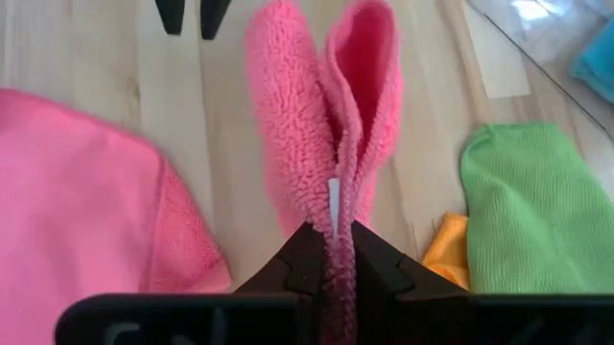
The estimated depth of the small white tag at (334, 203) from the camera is 0.096 meters.
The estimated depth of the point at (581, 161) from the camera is 0.228 meters.
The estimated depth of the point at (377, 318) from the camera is 0.071 meters.
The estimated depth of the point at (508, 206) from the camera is 0.219 meters.
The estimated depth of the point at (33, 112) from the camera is 0.212 meters.
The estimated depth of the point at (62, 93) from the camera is 0.224 meters.
